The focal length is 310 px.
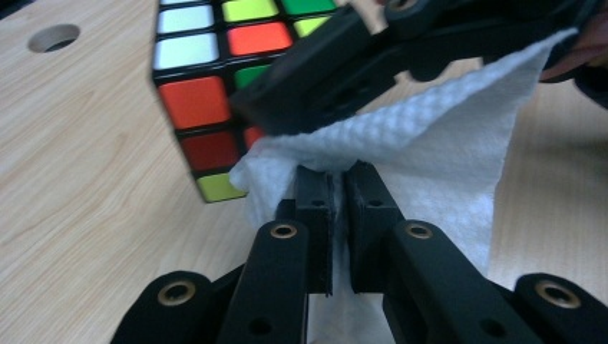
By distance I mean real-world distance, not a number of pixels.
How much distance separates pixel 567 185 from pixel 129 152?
29.2 centimetres

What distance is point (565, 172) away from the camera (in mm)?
197

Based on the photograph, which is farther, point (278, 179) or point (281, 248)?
point (278, 179)

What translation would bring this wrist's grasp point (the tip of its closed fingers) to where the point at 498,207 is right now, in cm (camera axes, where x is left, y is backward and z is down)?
(-10.7, -7.4, 1.5)

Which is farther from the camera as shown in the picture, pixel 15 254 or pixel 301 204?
pixel 15 254

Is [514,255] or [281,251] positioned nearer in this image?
[281,251]

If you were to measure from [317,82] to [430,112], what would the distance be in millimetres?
36

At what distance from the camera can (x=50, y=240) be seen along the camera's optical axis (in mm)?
187

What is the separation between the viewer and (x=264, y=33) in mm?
82

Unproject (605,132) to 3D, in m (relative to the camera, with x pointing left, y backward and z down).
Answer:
(-0.209, -0.212, -0.027)

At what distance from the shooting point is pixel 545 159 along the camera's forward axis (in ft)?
0.666

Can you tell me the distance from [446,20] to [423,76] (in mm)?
13

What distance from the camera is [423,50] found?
6.8cm

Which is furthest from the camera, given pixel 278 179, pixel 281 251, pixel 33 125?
pixel 33 125

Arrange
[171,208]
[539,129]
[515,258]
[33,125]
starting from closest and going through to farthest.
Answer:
1. [515,258]
2. [171,208]
3. [539,129]
4. [33,125]

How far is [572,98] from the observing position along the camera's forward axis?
0.234 m

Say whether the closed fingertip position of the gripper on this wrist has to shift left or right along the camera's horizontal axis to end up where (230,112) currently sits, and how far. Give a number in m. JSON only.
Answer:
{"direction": "left", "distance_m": 0.030}

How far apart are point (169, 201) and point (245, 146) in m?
0.125

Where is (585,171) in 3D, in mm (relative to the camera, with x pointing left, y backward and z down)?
(-181, -196, 0)

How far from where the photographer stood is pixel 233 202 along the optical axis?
196 mm

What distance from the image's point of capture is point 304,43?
0.070 meters

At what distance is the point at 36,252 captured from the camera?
183mm

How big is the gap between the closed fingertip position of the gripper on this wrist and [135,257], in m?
0.134

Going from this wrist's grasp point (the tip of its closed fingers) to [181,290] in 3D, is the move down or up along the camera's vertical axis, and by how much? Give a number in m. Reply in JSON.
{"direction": "down", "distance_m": 0.016}

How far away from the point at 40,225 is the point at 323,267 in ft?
0.670

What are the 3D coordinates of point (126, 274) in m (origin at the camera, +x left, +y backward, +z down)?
(0.099, -0.173, 0.058)
